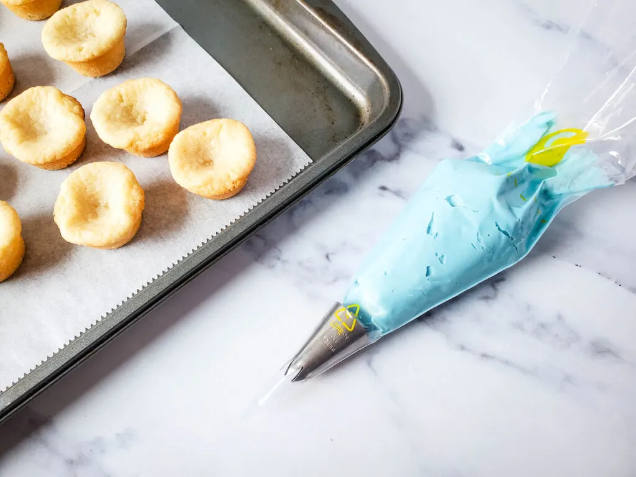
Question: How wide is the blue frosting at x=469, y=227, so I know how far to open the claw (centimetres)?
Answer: 5.5 centimetres.

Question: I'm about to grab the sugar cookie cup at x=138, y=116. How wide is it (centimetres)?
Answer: 4.6 centimetres.

